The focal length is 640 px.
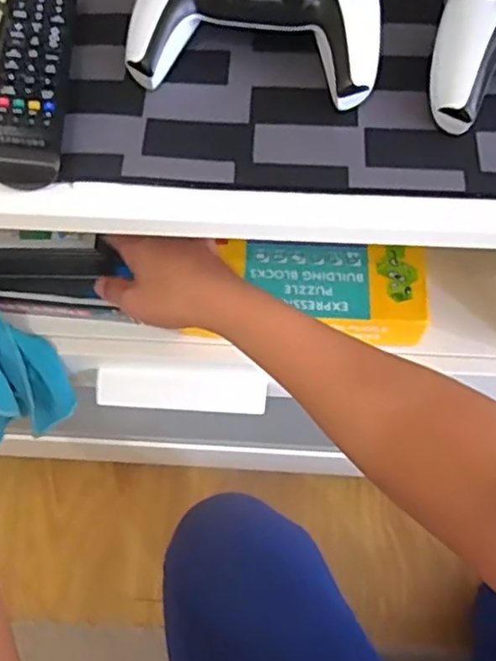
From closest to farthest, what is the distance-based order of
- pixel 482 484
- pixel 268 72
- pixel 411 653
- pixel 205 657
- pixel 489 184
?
pixel 482 484 < pixel 489 184 < pixel 268 72 < pixel 205 657 < pixel 411 653

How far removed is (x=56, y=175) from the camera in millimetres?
382

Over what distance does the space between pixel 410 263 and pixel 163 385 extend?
231 mm

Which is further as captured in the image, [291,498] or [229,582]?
[291,498]

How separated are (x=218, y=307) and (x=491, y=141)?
19.5 cm

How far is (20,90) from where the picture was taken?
0.392 meters

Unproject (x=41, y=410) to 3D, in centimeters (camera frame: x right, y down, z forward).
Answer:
(-18.6, 7.3, 55.6)

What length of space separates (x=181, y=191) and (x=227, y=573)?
1.148 feet

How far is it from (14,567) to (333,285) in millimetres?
541

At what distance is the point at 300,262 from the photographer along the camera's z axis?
1.784 feet

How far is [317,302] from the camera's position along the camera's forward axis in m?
0.525

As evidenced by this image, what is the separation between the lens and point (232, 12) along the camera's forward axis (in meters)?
0.417

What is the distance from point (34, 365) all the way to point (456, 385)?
34.1 centimetres

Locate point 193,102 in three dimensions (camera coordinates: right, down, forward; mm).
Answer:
(-36, -143, 425)

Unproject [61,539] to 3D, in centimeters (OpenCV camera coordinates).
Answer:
(-24.1, 26.9, 77.7)

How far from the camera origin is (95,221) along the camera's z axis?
39.0cm

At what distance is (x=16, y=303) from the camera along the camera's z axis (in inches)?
20.74

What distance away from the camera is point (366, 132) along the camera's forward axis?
418mm

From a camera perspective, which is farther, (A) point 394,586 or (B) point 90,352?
(A) point 394,586

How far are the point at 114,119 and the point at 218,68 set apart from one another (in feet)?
0.265

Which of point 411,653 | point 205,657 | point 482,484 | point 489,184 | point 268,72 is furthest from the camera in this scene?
point 411,653

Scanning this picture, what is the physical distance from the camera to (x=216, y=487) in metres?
0.814

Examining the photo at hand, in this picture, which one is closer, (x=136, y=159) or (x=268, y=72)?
(x=136, y=159)
